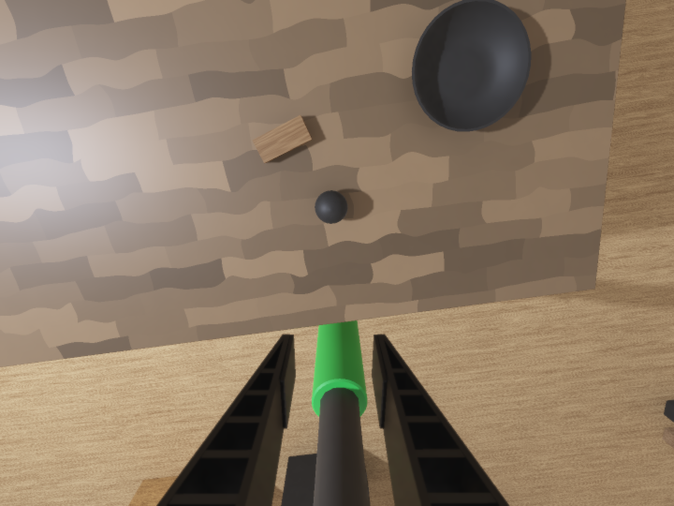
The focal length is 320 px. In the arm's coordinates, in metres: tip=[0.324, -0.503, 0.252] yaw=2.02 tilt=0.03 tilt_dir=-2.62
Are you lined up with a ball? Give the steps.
Ball: pixel (330, 207)
Going straight down, the gripper lands at: (334, 207)
Error right in the picture ~ -0.004 m
Error up in the picture ~ 0.000 m
Picture right, in the arm's axes = (cos(yaw), sin(yaw)) = (cos(2.02), sin(2.02)) = (-0.434, 0.901)
Picture up, in the arm's axes = (-sin(yaw), cos(yaw)) = (-0.901, -0.434)
Move = error right * picture right + error up * picture up = -0.004 * (-0.434, 0.901) + 0.000 * (-0.901, -0.434) = (0.002, -0.004) m
New position = tip + move = (0.324, -0.503) + (0.002, -0.004) = (0.326, -0.507) m
Distance to move = sqrt(0.002**2 + (-0.004)**2) = 0.004 m
Lined up (within 0.02 m)? 0.004 < 0.02, so yes
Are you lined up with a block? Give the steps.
Block: pixel (282, 139)
Going straight down, the gripper lands at: (334, 207)
Error right in the picture ~ -0.065 m
Error up in the picture ~ 0.080 m
Picture right, in the arm's axes = (cos(yaw), sin(yaw)) = (cos(2.02), sin(2.02)) = (-0.434, 0.901)
Picture up, in the arm's axes = (-sin(yaw), cos(yaw)) = (-0.901, -0.434)
Move = error right * picture right + error up * picture up = -0.065 * (-0.434, 0.901) + 0.080 * (-0.901, -0.434) = (-0.044, -0.093) m
New position = tip + move = (0.324, -0.503) + (-0.044, -0.093) = (0.280, -0.596) m
Distance to move = sqrt((-0.044)**2 + (-0.093)**2) = 0.103 m
Lined up (within 0.02 m)? 0.103 >= 0.02, so no
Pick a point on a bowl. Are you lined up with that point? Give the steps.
Bowl: pixel (471, 65)
Going straight down, the gripper lands at: (334, 207)
Error right in the picture ~ 0.163 m
Error up in the picture ~ 0.165 m
Picture right, in the arm's axes = (cos(yaw), sin(yaw)) = (cos(2.02), sin(2.02)) = (-0.434, 0.901)
Picture up, in the arm's axes = (-sin(yaw), cos(yaw)) = (-0.901, -0.434)
Move = error right * picture right + error up * picture up = 0.163 * (-0.434, 0.901) + 0.165 * (-0.901, -0.434) = (-0.219, 0.075) m
New position = tip + move = (0.324, -0.503) + (-0.219, 0.075) = (0.105, -0.428) m
Distance to move = sqrt((-0.219)**2 + 0.075**2) = 0.231 m
Lined up (within 0.02 m)? 0.231 >= 0.02, so no
